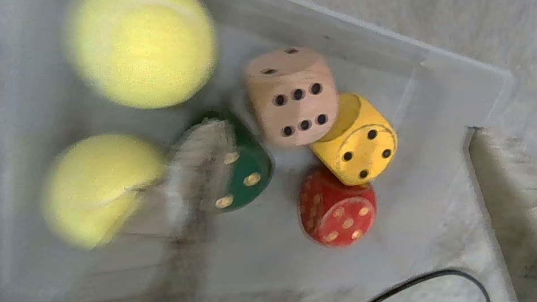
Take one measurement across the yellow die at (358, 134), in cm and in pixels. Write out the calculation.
Real size ≈ 4.9 cm
Edge pixels: (326, 167), (380, 113)
Size in the image = √((380 - 326)² + (167 - 113)²) = 76 px
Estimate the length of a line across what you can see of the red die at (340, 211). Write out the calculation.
Real size ≈ 6.2 cm
Edge pixels: (298, 196), (373, 224)
Size in the image = √((373 - 298)² + (224 - 196)²) = 80 px
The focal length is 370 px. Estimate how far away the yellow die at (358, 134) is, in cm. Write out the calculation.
Depth = focal length · real size / size in the image = 370 · 4.9 / 76 = 23.9 cm
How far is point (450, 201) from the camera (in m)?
0.38
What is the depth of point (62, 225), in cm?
18.1
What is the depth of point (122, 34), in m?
0.15
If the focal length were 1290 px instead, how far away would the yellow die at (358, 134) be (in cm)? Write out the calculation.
Depth = focal length · real size / size in the image = 1290 · 4.9 / 76 = 83.2 cm
